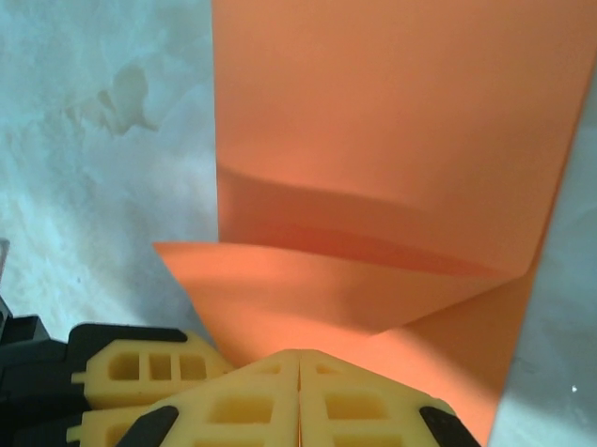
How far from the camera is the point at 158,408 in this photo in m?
0.063

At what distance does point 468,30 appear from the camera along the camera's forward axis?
0.251 ft

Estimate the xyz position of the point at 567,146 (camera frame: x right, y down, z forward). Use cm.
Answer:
(5.2, -1.5, 7.1)

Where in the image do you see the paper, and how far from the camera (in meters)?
(393,139), 0.091 meters

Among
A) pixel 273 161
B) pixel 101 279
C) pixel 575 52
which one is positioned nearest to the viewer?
pixel 575 52

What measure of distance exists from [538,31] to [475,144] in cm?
2.3

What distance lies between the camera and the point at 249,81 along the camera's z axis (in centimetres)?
11.3

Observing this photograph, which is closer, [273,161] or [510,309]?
[510,309]

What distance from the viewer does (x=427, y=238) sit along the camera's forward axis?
0.091 metres

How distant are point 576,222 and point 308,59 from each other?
0.074m

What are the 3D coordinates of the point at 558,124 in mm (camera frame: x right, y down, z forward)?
(50, -19, 71)

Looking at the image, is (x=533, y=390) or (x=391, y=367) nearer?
(x=533, y=390)

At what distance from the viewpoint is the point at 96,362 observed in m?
0.113

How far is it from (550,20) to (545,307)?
57 mm

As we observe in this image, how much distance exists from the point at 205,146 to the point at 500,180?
94 mm

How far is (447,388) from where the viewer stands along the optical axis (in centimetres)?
9.5

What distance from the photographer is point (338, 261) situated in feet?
0.352

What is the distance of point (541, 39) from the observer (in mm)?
70
